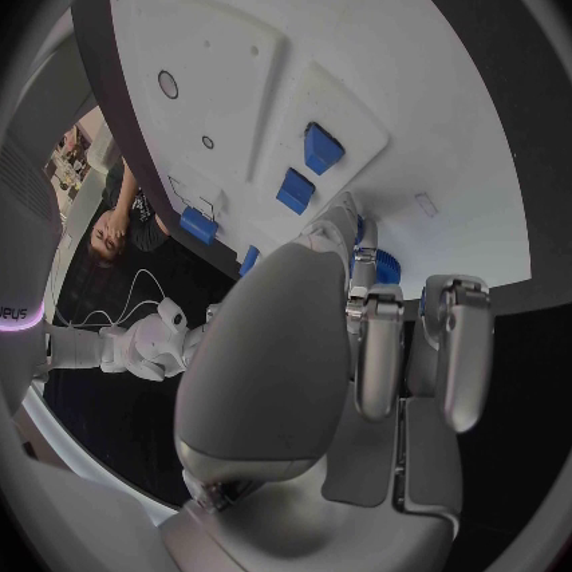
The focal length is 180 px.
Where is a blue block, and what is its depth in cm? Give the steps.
Position in the image: (322, 150)
Endpoints: (306, 139), (334, 164)
Apparent size = √((334 - 306)² + (164 - 139)²) = 38 px
True size ≈ 1.8 cm
Depth = focal length × true size / apparent size = 180 × 1.8 / 38 = 8.5 cm
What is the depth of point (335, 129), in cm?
8.4
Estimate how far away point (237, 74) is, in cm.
7.4
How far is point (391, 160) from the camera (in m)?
0.091
